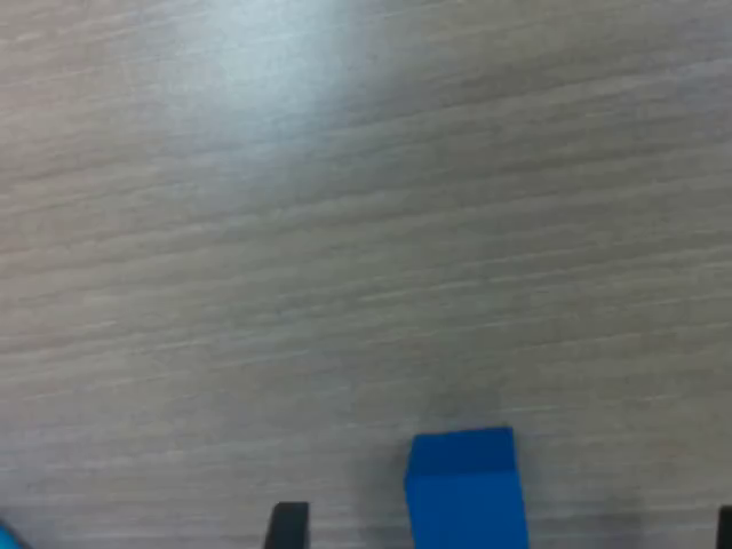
> Camera distance of point 28,84?
7.2 inches.
> From this vantage point, how far off is point 617,281?
6.6 inches.
> How far does point 380,207 lie from the point of view of this shot?
6.9 inches.
> What's the z-distance of point 345,286 from the camera?
7.0 inches.
> Which is closer to the camera if you compare point 39,518 and point 567,380?
Point 567,380.
> What's the distance to point 611,520 from the camera position?
7.0 inches.
> How far apart are point 611,520 and point 567,380 in real space, point to point?
1.5 inches.
